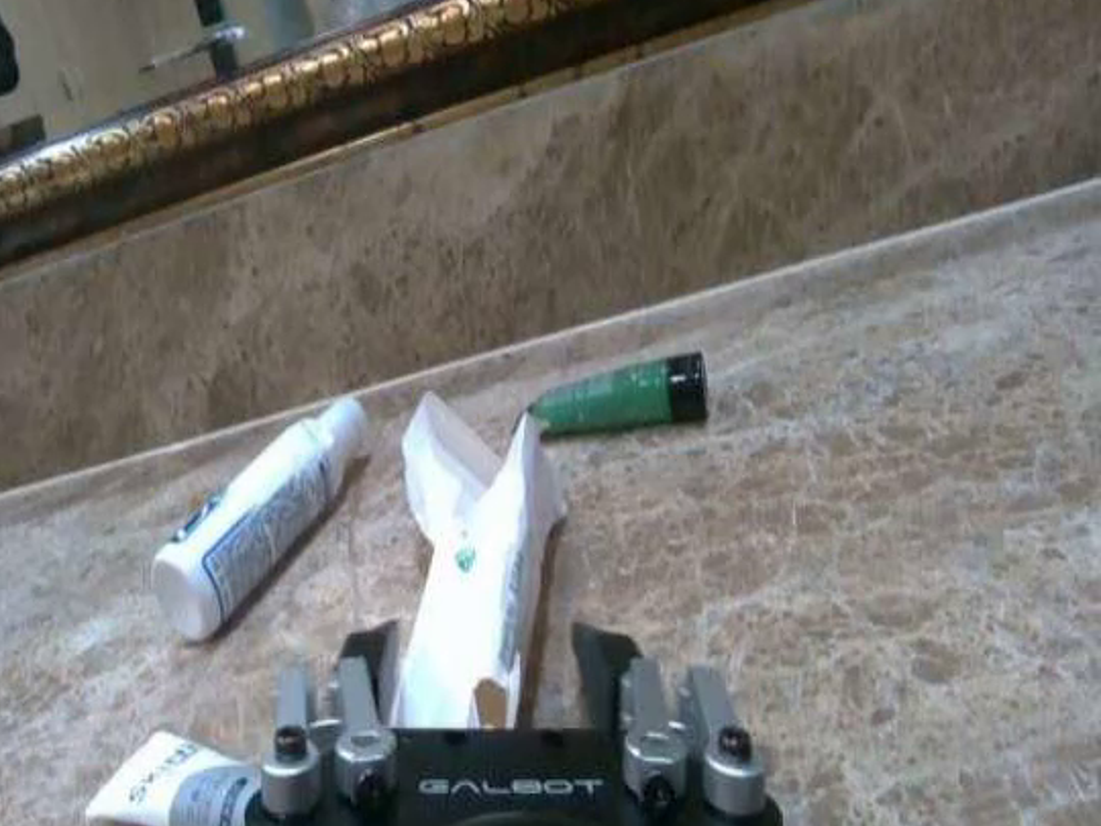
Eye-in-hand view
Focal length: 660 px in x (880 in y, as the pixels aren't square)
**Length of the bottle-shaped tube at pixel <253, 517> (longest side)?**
Best guess, 141mm.

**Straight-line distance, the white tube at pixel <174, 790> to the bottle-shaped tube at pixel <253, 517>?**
~117mm

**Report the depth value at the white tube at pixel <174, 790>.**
Approximately 220mm.

